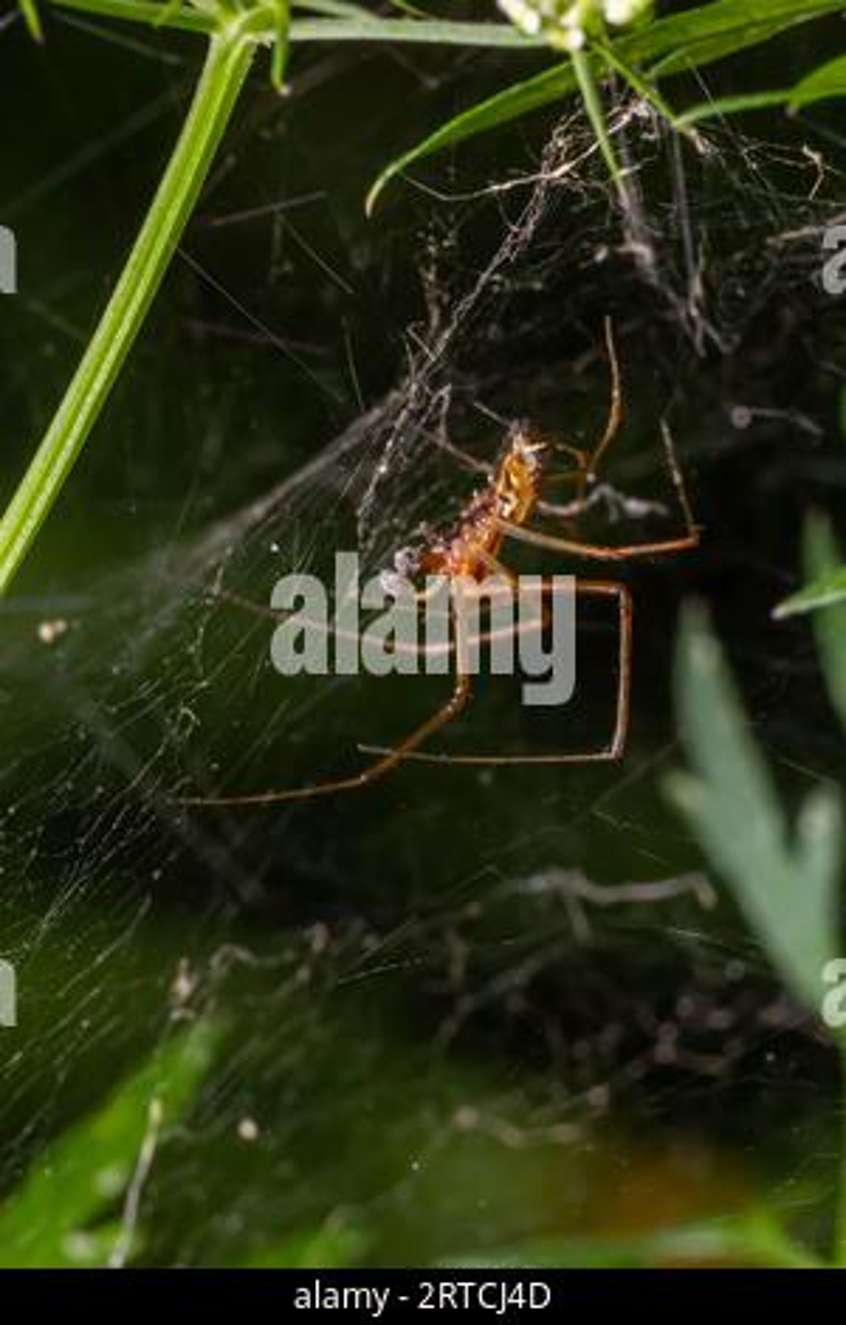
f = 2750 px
Q: Figure out whether the point at (384, 652) or the green leaf at (480, 122) is nearer the camera.
A: green leaf at (480, 122)
Q: Figure out whether the point at (4, 813) or the point at (463, 449) is nearer the camera.
A: point at (4, 813)
Q: Find the real distance, not the image one, between the point at (4, 813) and the green leaf at (480, 122). Measure in cm. No need to be exact. Just the number.
A: 5
